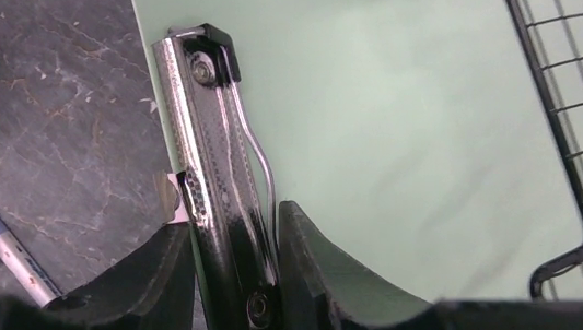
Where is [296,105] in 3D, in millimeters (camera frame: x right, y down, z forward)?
(1, -21, 168)

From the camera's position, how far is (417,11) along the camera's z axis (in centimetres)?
20.1

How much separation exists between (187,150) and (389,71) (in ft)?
0.317

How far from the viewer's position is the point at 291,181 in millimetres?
162

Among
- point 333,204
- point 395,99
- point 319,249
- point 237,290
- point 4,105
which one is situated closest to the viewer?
point 319,249

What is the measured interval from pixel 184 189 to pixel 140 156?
19.0 cm

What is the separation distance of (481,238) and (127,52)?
9.61 inches

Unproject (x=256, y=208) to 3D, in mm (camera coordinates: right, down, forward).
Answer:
(-10, 12, 136)

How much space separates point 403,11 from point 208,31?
0.097m

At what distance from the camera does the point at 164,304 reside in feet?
0.233

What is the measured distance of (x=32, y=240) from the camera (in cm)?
27.3

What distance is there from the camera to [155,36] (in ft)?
0.445

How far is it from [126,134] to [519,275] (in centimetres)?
23.5

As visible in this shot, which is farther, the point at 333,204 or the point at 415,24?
the point at 415,24

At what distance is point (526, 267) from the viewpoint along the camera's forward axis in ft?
0.677

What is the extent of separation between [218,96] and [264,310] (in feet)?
0.203

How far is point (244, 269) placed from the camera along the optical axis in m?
0.128

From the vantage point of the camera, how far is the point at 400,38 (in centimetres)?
19.5

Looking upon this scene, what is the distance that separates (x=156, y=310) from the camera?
67 millimetres

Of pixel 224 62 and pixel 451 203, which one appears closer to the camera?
pixel 224 62

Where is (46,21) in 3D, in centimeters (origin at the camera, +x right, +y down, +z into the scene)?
(-16.2, -9.5, 29.5)

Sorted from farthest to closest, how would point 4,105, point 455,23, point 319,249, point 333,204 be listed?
point 4,105 > point 455,23 > point 333,204 > point 319,249
